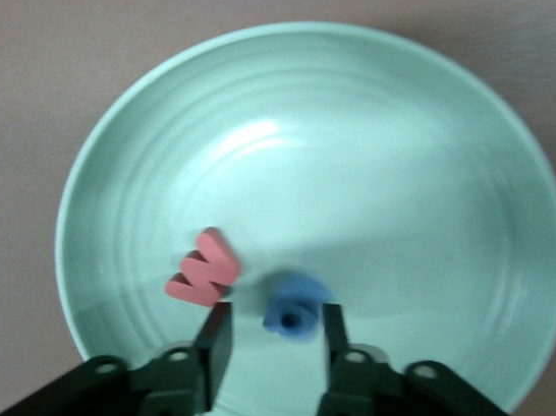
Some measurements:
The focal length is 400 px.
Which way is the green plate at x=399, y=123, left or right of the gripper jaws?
right
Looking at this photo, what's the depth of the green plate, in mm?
156 mm
